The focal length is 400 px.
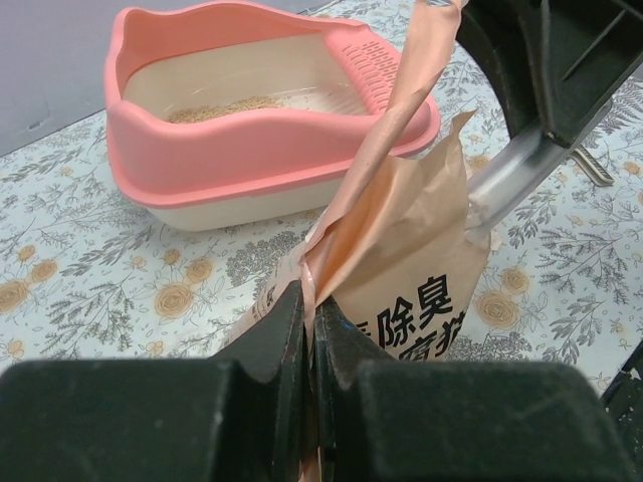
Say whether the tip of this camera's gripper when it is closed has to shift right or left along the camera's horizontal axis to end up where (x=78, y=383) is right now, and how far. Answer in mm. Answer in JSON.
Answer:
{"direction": "left", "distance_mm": 18}

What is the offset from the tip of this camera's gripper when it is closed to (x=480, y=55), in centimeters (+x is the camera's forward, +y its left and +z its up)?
(10.7, -11.1, 14.2)

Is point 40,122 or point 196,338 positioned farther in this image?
point 40,122

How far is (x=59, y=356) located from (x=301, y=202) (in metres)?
0.285

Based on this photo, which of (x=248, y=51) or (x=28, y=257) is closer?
(x=28, y=257)

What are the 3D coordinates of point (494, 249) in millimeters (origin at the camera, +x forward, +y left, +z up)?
(426, -197, -5)

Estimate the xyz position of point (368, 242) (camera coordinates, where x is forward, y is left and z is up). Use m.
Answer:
(0.124, -0.017, 0.001)

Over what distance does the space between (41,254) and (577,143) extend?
516 mm

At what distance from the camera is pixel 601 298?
390mm

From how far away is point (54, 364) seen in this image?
3.4 centimetres

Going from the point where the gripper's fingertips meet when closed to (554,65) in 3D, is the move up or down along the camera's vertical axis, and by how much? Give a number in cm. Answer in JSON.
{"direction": "up", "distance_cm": 11.2}

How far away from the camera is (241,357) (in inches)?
3.10

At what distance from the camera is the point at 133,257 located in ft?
1.446

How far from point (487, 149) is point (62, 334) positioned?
0.544 m

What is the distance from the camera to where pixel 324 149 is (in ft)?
1.248

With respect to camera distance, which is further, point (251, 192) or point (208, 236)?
point (208, 236)

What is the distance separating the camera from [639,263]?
1.347 feet

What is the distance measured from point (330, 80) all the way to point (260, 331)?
1.808ft

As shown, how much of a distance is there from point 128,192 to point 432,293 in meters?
0.316

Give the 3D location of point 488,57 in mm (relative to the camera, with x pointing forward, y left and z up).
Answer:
(250, -112, 120)

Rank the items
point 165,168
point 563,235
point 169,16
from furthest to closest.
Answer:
point 169,16 > point 563,235 > point 165,168

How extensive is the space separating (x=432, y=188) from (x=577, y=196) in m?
0.428

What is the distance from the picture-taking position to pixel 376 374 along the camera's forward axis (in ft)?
0.129

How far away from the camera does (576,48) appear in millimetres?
208

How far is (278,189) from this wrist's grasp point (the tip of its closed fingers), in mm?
251

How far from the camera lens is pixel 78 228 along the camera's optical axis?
0.468m

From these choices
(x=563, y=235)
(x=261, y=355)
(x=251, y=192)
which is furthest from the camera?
(x=563, y=235)
